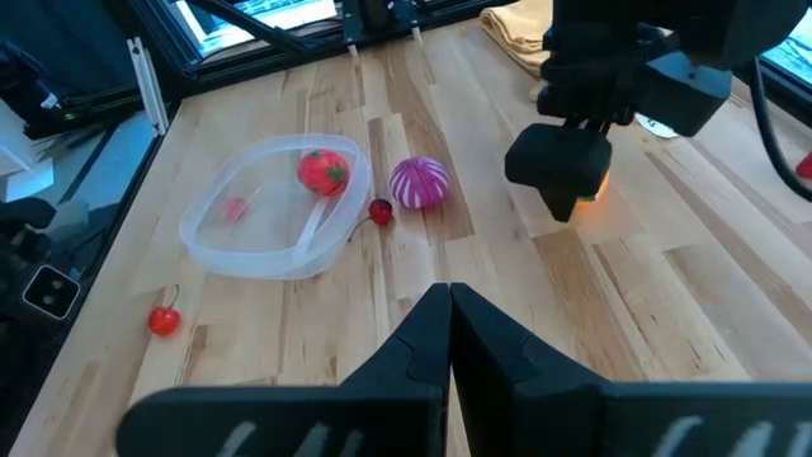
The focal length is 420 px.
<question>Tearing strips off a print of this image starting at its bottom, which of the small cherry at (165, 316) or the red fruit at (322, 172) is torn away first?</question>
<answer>the small cherry</answer>
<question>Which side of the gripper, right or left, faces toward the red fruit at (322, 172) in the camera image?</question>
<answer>left</answer>
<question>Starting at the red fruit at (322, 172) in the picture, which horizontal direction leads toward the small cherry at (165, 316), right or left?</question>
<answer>left</answer>
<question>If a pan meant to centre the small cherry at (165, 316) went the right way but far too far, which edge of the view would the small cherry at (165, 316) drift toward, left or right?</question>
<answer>right</answer>
